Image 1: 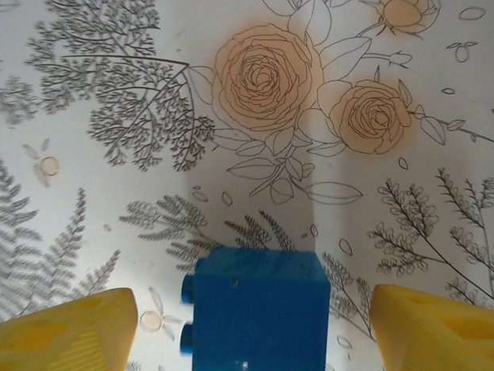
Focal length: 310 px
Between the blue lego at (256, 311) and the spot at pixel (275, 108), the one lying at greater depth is the spot at pixel (275, 108).
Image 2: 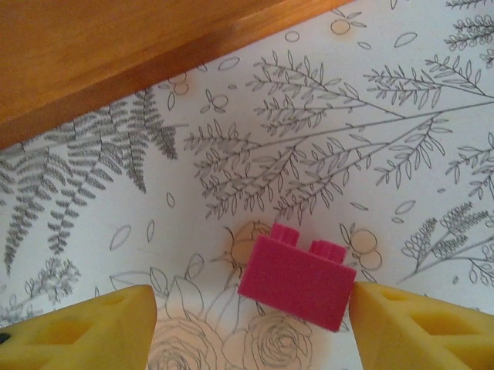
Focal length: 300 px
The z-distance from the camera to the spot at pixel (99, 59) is 13 cm.
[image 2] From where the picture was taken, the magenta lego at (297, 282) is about 10 cm away.
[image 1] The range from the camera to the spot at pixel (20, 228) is 12 cm.
